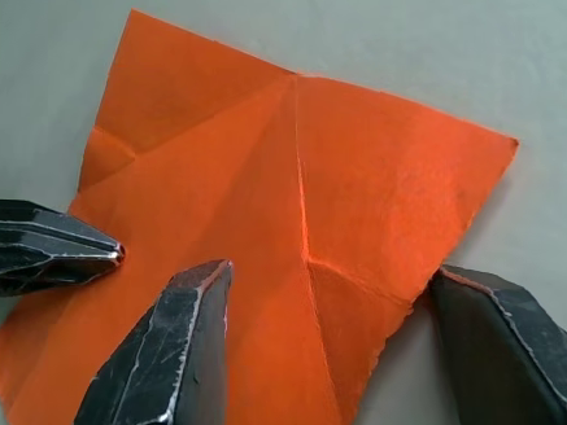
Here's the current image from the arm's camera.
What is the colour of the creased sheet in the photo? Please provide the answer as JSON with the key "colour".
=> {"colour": "orange"}
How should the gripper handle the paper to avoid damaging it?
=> Pinch an edge gently; avoid tearing.
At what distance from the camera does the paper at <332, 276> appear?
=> Roughly 107 mm from the viewpoint.
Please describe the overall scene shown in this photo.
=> A sheet of paper with visible fold lines lies on a plain, pale surface. Dark, angular gripper fingers with worn edges extend into view from the left, bottom and right. No other distinct objects are visible.
